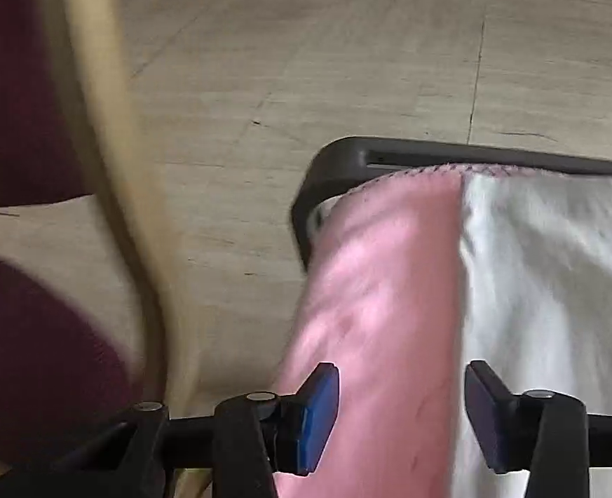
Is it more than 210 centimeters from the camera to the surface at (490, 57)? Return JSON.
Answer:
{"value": false}
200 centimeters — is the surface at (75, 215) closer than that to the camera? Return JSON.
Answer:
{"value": true}
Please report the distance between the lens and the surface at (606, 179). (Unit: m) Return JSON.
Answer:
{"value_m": 0.258}
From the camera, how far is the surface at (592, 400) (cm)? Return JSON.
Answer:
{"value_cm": 19.4}
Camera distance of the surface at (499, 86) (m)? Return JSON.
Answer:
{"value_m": 1.020}
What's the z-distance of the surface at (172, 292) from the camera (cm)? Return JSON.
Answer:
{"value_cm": 25.3}
